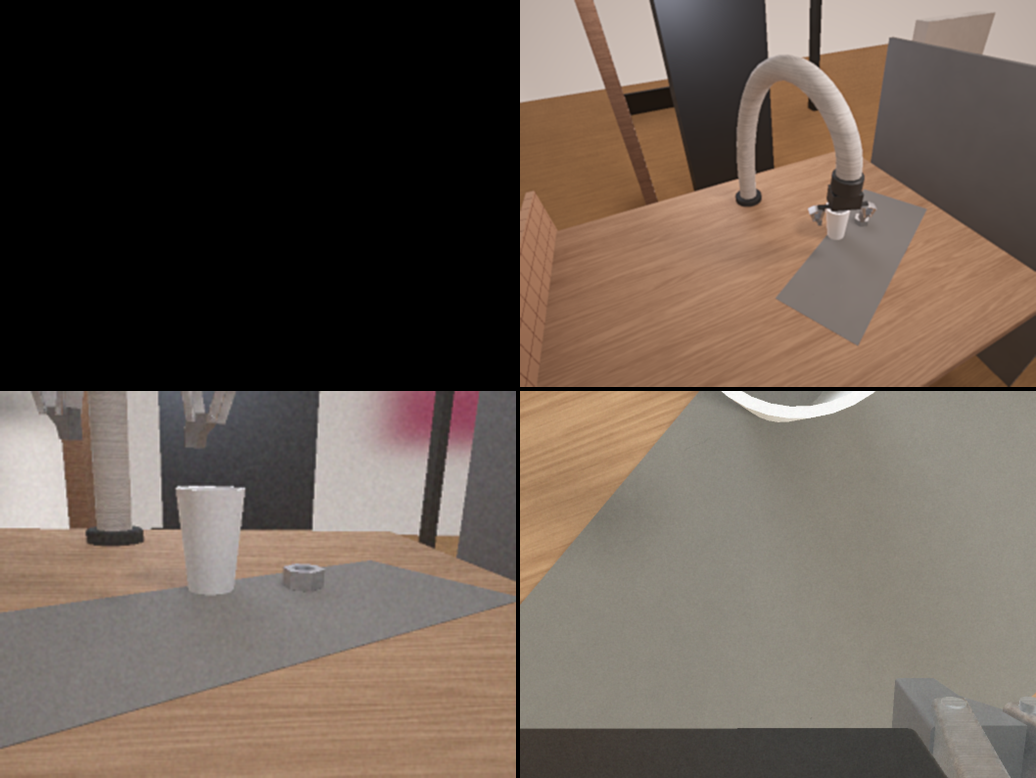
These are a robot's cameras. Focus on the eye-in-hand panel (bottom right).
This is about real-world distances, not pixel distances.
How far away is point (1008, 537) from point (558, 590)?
0.21 metres

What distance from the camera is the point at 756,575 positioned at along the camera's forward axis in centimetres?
26.5

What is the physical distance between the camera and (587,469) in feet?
0.84

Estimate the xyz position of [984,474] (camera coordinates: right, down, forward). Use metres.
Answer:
(0.091, -0.049, 0.262)

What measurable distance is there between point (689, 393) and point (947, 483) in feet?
0.40

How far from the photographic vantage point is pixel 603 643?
0.27 m

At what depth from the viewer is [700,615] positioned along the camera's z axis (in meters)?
0.27

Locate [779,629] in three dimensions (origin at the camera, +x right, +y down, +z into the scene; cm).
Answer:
(0.0, 2.2, 27.0)

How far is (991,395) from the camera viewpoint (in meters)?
0.26

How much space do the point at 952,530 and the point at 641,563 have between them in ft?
0.47

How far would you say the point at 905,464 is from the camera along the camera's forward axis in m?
0.26

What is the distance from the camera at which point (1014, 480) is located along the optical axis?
0.26 metres

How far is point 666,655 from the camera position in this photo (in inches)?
10.64

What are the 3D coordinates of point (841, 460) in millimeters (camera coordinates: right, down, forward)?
(28, -56, 258)

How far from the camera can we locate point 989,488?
26.3 centimetres
